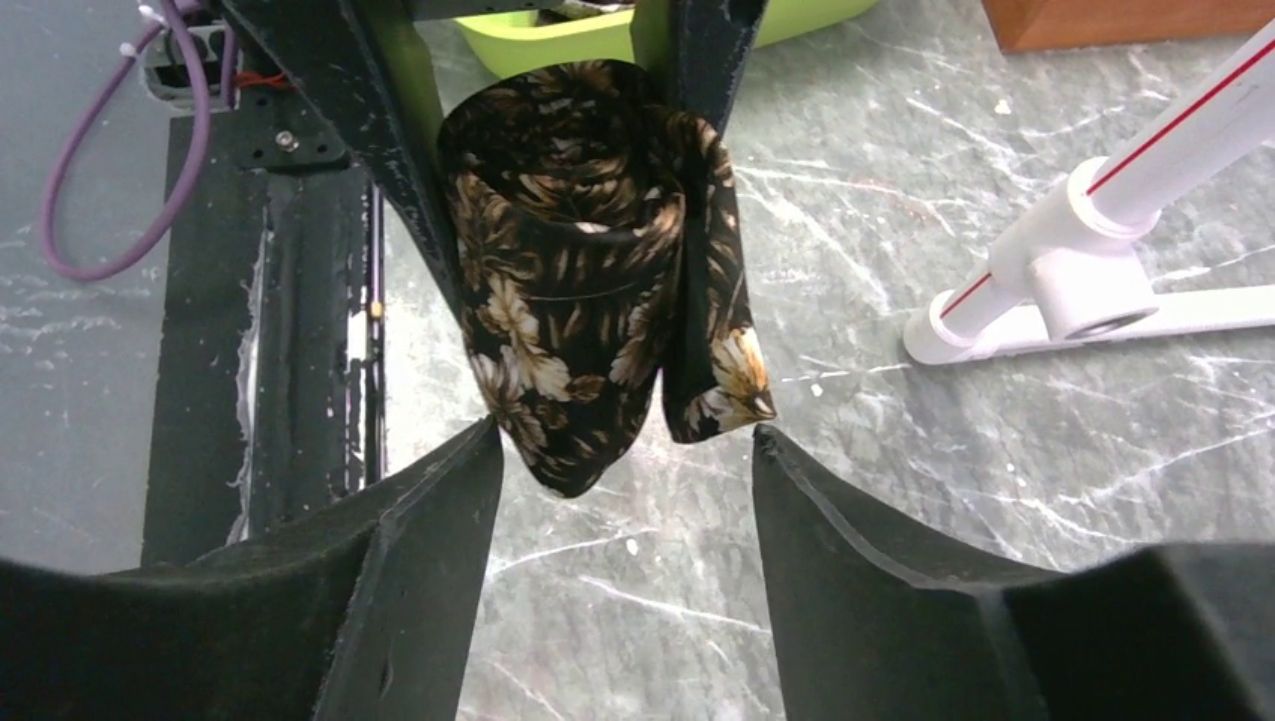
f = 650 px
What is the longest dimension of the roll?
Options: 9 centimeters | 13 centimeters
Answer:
9 centimeters
